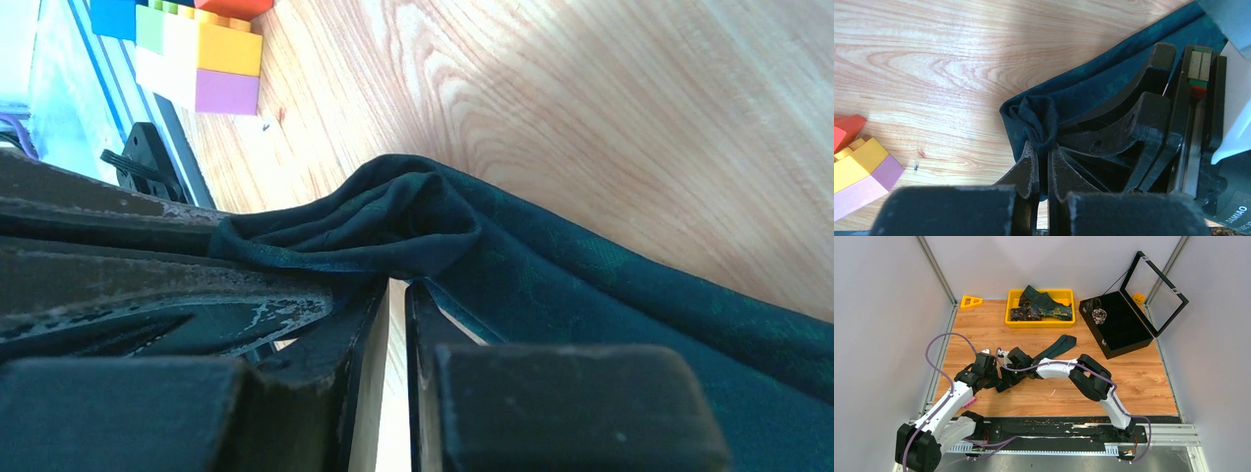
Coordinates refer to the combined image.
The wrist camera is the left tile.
Depth estimate for the spot at (717,133), please. Tell me briefly. 4 inches or so.
Relative to the camera, is the spot at (41,188) farther off than the spot at (384,69)? no
For this photo, is the spot at (309,261) or the spot at (138,54) closer to the camera? Tell me briefly. Looks like the spot at (309,261).
